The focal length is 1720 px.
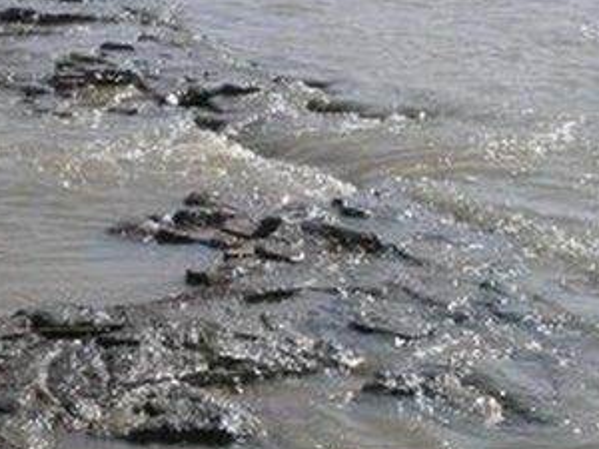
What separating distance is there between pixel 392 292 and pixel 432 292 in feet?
0.49

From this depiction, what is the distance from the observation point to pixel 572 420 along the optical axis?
565 cm

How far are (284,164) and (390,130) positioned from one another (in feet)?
2.53

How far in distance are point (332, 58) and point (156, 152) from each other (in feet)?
7.66

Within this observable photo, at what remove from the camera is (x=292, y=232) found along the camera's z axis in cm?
723

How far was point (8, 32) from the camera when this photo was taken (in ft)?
36.4

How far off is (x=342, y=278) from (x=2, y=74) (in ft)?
12.6

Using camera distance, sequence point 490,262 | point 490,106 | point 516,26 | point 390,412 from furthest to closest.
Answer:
point 516,26
point 490,106
point 490,262
point 390,412

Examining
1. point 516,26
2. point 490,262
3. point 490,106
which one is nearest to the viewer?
point 490,262

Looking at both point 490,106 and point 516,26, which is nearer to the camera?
point 490,106

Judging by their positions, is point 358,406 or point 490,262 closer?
point 358,406

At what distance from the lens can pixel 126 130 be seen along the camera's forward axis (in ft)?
29.1

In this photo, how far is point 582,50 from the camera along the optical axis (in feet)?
35.8

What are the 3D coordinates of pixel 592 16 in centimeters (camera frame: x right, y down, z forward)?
(197, -142, 1209)

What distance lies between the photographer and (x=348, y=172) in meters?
8.29

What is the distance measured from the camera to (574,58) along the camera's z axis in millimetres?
10680

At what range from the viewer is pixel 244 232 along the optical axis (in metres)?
7.28

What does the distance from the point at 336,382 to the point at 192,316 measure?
0.67m

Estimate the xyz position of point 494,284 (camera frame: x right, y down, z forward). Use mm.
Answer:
(733, 226, 6757)

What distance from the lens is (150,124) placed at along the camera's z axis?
8.98 m

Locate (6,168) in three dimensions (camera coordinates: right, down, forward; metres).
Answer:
(-1.40, -0.27, 8.19)

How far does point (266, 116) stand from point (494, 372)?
11.4ft

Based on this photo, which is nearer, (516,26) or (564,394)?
(564,394)
